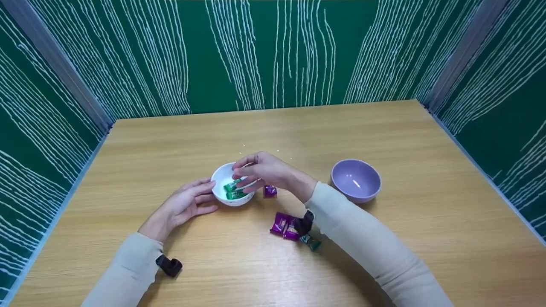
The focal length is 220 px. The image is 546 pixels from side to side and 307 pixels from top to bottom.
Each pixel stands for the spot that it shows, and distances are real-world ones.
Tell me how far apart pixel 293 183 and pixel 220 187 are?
225 mm

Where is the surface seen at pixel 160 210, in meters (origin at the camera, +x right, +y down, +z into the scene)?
(-0.209, 0.112, 0.459)

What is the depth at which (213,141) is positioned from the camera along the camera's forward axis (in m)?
0.723

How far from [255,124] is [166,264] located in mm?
489

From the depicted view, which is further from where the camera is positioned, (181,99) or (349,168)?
(181,99)

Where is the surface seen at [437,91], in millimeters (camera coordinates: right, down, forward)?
(617, -224, 795)

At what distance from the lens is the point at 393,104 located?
2.677 ft

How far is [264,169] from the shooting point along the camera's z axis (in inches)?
18.07

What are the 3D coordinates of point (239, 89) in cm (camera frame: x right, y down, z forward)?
(-7.7, -22.3, 76.5)

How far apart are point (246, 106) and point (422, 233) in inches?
24.62

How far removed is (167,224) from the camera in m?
0.461

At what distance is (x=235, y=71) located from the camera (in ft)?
2.347

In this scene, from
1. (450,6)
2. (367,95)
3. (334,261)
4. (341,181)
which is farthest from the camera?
(367,95)

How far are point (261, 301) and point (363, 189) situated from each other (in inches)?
13.05

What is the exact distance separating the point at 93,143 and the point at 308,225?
2.646 feet

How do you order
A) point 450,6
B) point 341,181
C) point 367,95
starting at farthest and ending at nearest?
point 367,95 → point 450,6 → point 341,181

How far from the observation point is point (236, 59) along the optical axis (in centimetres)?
68.7

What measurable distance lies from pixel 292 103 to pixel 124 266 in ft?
2.200

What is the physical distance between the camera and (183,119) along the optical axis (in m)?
0.809

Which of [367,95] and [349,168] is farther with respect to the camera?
[367,95]

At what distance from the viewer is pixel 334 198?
1.344 ft

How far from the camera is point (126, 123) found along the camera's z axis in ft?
2.650
